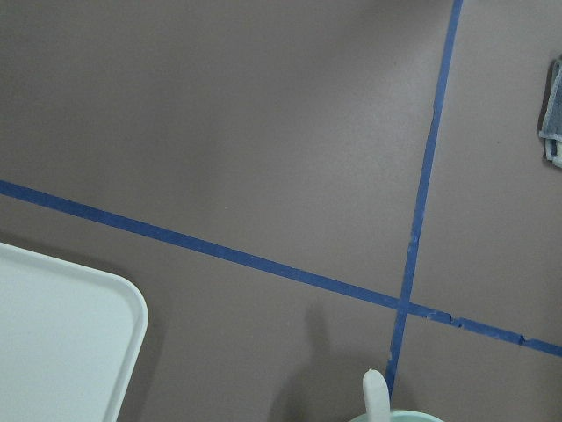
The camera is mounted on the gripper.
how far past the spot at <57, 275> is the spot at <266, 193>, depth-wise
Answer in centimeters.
5.0 cm
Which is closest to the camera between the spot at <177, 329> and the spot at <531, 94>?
the spot at <177, 329>
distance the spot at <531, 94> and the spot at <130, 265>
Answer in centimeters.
43.6 cm
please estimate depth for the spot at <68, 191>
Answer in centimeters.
31.3 cm
